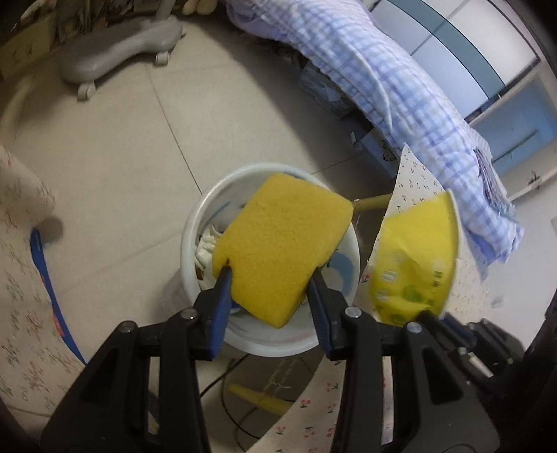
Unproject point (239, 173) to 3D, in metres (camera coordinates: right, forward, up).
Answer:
(-0.028, 0.189, 0.042)

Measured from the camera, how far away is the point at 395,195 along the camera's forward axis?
0.29m

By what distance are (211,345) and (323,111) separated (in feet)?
3.17

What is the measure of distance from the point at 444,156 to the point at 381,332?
1.826 ft

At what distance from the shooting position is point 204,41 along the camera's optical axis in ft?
2.45

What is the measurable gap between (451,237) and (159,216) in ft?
1.68

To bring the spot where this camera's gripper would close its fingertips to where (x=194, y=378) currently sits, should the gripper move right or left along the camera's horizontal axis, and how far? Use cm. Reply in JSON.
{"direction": "left", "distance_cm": 2.1}

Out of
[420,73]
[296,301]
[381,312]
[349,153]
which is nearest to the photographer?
[296,301]

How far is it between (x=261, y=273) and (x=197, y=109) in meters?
0.65

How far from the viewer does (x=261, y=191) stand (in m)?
0.14

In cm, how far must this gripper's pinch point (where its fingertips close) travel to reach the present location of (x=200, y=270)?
12.1

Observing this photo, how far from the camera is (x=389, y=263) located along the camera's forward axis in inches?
5.65

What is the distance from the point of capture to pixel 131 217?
41.6cm

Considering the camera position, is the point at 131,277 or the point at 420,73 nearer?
the point at 131,277

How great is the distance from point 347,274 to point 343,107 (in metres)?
0.84

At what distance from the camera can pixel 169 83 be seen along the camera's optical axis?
1.906 feet

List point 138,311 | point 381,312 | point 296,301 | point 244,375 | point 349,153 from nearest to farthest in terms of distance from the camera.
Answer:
1. point 296,301
2. point 381,312
3. point 138,311
4. point 244,375
5. point 349,153

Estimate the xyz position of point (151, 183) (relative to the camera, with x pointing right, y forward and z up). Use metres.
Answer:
(-0.289, 0.461, 0.087)

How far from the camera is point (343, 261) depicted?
23.5 cm

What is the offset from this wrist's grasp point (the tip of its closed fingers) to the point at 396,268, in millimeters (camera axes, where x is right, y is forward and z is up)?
(96, 9, -2)

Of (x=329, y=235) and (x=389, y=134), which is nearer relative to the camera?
(x=329, y=235)

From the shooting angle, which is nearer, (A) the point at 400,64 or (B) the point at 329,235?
(B) the point at 329,235

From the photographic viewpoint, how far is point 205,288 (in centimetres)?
21.3

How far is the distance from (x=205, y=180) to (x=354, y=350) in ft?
1.71

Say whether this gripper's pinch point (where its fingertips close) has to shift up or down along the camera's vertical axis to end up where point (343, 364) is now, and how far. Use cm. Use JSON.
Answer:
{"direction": "down", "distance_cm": 11.1}

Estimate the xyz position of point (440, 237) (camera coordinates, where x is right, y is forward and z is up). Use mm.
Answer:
(131, 127, -14)

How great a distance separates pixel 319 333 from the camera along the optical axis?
0.08 meters
